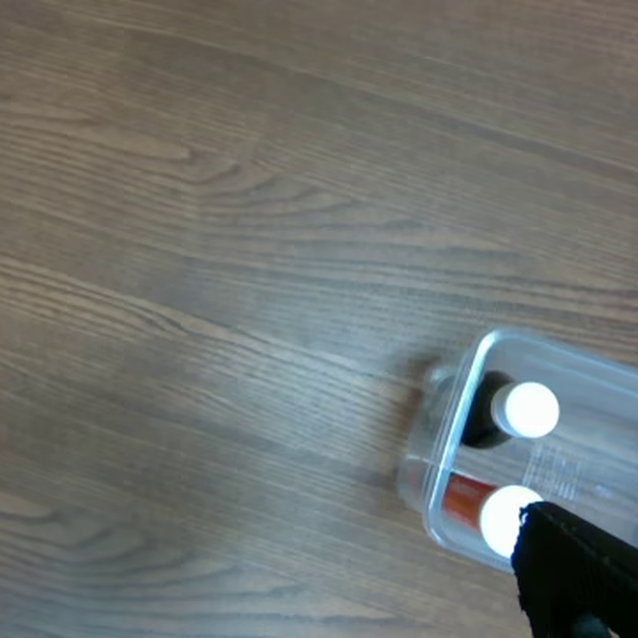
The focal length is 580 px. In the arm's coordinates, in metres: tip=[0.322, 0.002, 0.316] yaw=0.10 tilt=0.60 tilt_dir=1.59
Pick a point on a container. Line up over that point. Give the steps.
Container: at (601, 466)
Going straight down, the gripper lands at: (213, 431)
Gap right in the image: about 0.289 m
Gap up in the image: about -0.024 m
Image right, in the arm's axes = (cos(yaw), sin(yaw)) = (cos(0.10), sin(0.10)) = (0.995, 0.100)
Image up, in the arm's axes = (-sin(yaw), cos(yaw)) = (-0.100, 0.995)
Move = gap right * image right + gap up * image up = 0.289 * (0.995, 0.100) + (-0.024) * (-0.100, 0.995) = (0.290, 0.005) m
Goal = tip + move = (0.322, 0.002) + (0.290, 0.005) = (0.612, 0.007) m
Distance to move = sqrt(0.290^2 + 0.005^2) = 0.290 m
Lined up to begin with (within 0.02 m)? 0.290 >= 0.02, so no
